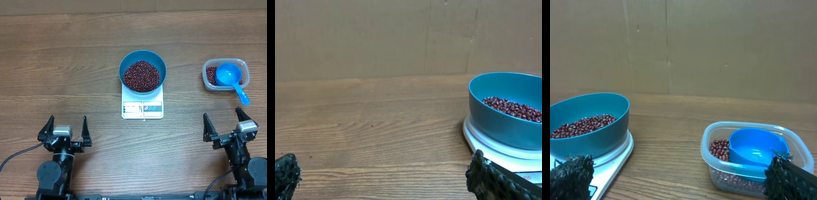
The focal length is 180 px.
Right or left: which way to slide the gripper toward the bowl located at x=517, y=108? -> Right.
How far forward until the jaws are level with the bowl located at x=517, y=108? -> 21.7cm.
